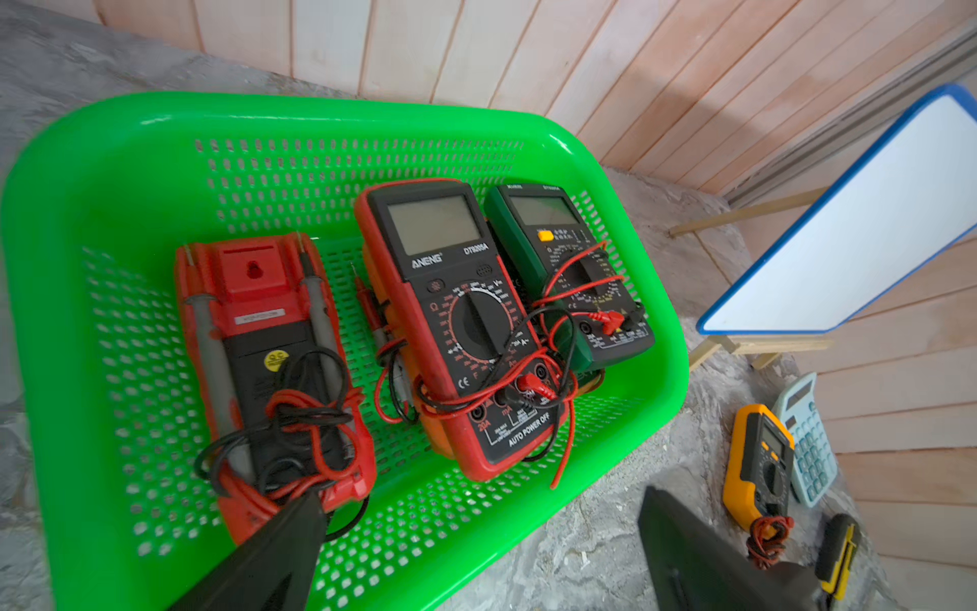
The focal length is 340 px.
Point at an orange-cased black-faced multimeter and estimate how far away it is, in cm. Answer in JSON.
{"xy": [435, 270], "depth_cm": 21.6}
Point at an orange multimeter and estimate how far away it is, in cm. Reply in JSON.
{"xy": [761, 452], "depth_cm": 39.6}
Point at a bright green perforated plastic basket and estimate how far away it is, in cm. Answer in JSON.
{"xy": [154, 172], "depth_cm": 18.0}
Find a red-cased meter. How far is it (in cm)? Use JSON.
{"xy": [256, 296], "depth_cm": 19.9}
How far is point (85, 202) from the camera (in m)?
0.155
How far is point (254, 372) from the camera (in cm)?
18.6
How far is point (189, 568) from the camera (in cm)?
14.4
